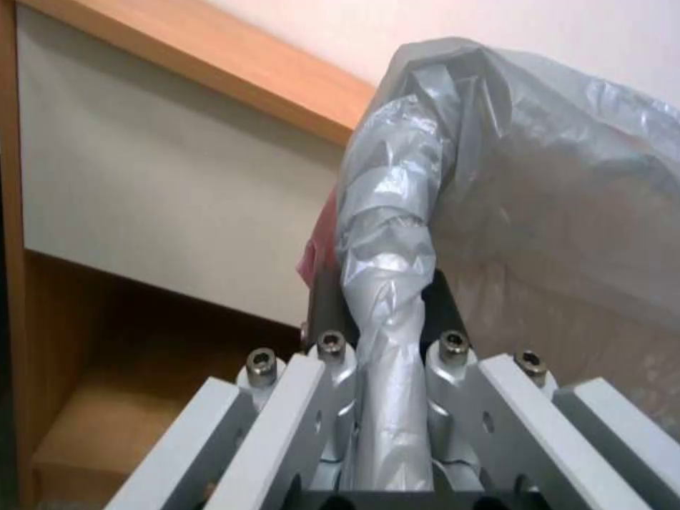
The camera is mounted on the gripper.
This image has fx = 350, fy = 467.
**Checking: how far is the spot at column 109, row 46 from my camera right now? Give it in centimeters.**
Close to 22.6 cm.

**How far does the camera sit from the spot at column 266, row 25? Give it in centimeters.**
Roughly 53.3 cm.

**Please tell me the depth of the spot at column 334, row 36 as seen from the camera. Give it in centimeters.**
Somewhere near 55.2 cm.

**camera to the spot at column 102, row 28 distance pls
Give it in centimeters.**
The depth is 21.5 cm.

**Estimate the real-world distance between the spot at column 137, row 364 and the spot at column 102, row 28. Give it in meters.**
Just about 0.394 m.

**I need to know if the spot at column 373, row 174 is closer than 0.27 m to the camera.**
Yes.

